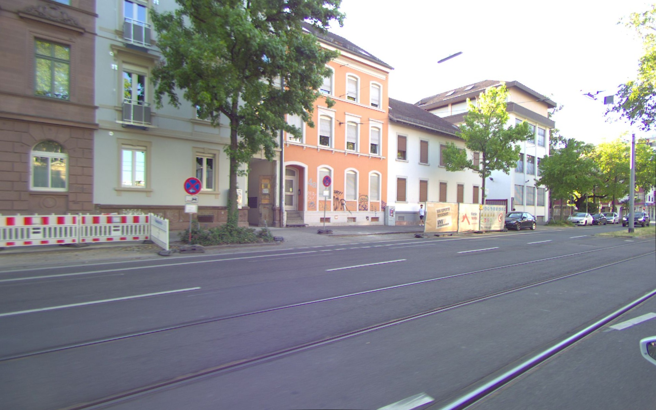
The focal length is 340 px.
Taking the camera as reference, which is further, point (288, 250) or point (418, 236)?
point (418, 236)

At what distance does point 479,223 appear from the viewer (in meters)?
23.6

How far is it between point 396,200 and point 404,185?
144 cm

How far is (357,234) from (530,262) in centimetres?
978

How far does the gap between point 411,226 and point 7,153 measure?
21015 mm

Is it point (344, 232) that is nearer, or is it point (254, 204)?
point (344, 232)

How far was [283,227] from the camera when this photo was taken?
18867 mm

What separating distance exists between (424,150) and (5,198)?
2630 centimetres

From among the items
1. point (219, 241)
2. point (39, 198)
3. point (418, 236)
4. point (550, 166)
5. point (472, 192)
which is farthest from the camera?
point (550, 166)

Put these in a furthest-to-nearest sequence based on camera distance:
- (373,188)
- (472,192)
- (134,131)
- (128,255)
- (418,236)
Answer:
1. (472,192)
2. (373,188)
3. (418,236)
4. (134,131)
5. (128,255)

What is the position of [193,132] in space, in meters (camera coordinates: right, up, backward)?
(-6.92, 3.62, -16.95)

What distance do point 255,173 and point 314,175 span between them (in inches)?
156

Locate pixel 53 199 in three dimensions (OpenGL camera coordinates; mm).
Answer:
(-11342, 340, -13793)

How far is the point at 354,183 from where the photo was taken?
23.9 m

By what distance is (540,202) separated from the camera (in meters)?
44.9

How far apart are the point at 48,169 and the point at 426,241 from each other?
53.0ft

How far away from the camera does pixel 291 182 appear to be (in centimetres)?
2177

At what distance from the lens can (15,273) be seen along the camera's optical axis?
7456 mm

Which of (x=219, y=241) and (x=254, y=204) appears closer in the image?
(x=219, y=241)

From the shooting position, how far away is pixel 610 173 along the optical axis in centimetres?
4955

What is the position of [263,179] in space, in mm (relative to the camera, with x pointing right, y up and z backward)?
(-4013, 1636, -20160)

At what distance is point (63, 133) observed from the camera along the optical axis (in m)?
13.8

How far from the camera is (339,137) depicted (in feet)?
75.2
